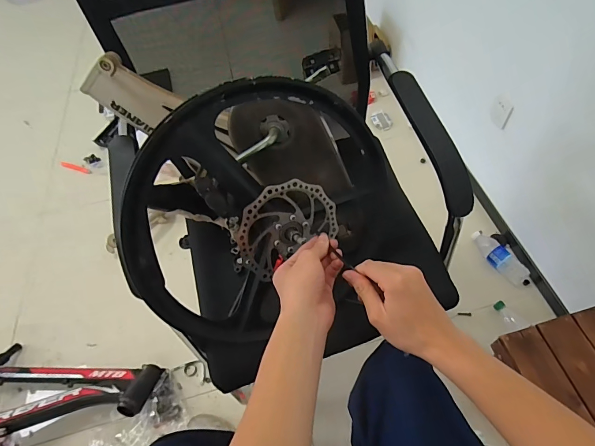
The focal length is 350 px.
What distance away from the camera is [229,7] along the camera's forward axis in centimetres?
205.3

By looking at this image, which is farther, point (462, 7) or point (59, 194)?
point (59, 194)

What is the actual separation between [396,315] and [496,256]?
0.919m

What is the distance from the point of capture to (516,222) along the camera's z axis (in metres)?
1.091

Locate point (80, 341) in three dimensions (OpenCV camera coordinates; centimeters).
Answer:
(-65.6, 36.5, 116.3)

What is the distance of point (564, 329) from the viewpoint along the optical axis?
804 millimetres

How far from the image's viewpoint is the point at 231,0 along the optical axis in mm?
2037

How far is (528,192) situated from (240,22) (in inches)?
72.39

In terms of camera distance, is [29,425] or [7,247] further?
[7,247]

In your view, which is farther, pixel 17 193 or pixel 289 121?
pixel 17 193

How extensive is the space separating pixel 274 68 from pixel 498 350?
2019 mm

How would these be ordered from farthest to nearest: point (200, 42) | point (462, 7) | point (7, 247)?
point (200, 42), point (7, 247), point (462, 7)

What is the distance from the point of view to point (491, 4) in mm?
962

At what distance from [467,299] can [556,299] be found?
0.838ft

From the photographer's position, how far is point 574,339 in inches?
31.09

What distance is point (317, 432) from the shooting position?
0.911m

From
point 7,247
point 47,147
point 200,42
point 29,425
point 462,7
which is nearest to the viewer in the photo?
point 29,425

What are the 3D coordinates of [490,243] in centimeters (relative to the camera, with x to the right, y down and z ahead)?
(65.1, 6.9, 112.5)

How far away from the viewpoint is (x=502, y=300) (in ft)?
3.420

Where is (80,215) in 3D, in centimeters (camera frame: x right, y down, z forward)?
(-91.3, -3.3, 161.2)

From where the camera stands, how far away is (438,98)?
1357mm

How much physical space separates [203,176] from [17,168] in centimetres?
162.5

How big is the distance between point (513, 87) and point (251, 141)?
0.835 m
